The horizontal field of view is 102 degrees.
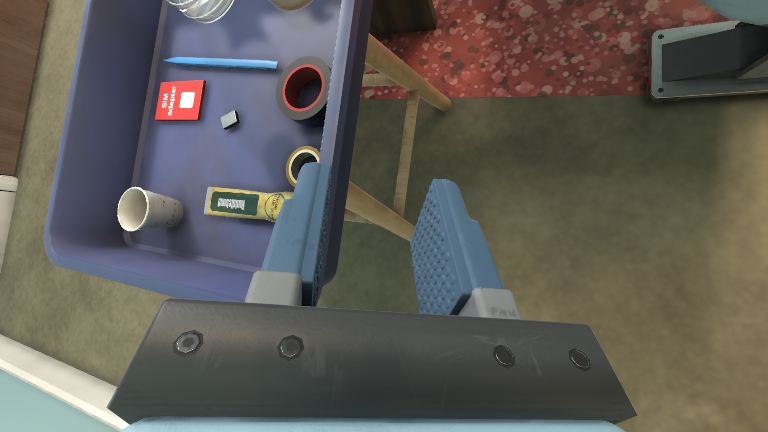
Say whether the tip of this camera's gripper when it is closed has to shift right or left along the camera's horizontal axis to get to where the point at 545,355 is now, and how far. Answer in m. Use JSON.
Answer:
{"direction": "right", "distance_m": 0.038}

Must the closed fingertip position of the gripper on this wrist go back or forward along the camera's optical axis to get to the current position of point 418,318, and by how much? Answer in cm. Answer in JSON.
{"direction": "back", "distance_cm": 6.3}

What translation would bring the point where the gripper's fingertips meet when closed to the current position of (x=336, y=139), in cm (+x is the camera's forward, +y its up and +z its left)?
(6.1, 4.3, 2.5)

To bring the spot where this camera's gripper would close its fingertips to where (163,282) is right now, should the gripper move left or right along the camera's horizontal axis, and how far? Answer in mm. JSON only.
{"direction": "left", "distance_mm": 156}

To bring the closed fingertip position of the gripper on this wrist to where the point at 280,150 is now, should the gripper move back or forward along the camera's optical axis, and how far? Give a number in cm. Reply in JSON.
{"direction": "forward", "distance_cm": 14.2}

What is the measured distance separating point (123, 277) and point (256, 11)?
0.260 m

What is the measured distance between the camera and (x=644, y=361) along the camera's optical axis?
537 mm

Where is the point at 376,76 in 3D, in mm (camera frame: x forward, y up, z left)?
(540, 241, 13)

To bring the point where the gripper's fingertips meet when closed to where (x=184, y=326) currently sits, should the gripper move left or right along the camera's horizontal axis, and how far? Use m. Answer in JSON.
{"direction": "left", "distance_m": 0.033}

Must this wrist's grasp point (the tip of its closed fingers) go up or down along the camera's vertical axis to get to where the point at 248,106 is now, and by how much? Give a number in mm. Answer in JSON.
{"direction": "up", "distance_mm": 98}

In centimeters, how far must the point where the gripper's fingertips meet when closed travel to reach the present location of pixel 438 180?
2.9

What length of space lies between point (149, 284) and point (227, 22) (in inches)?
10.00

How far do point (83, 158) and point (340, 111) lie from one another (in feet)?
0.897

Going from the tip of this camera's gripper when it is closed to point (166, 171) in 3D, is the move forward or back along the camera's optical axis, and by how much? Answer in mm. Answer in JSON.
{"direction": "forward", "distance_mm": 187}

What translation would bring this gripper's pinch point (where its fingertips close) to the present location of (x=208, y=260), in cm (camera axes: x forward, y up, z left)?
(15.5, -4.4, 15.7)

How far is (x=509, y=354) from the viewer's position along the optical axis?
0.065 metres

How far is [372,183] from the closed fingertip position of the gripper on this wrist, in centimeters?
60.7

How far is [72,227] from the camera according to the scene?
0.953 ft

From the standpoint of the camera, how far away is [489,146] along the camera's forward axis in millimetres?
654

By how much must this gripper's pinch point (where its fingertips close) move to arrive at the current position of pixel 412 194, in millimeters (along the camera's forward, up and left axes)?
(568, 44, -67)
